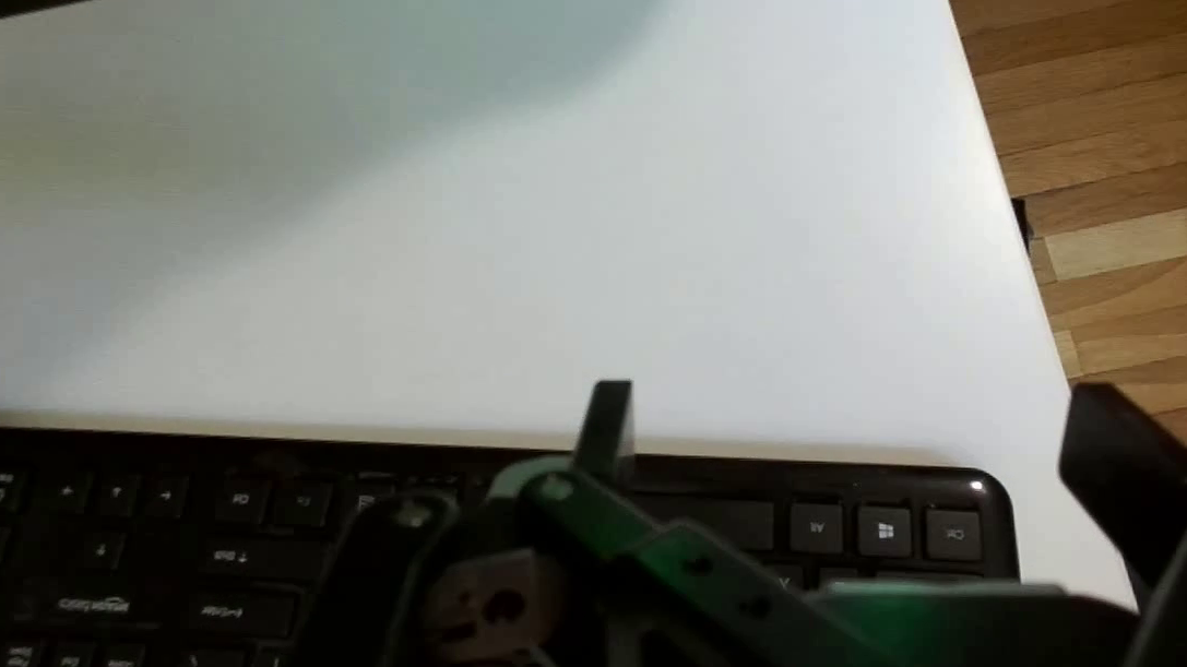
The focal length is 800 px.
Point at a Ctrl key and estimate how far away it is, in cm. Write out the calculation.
Position in the image: (952, 535)
Edges: (925, 534), (981, 534)
Span in the image = 981 - 925 = 56 px
Real span ≈ 1.9 cm
Depth = focal length · real span / span in the image = 800 · 1.9 / 56 = 27.1 cm
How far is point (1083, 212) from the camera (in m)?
1.04
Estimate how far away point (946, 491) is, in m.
0.28
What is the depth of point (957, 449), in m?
0.30
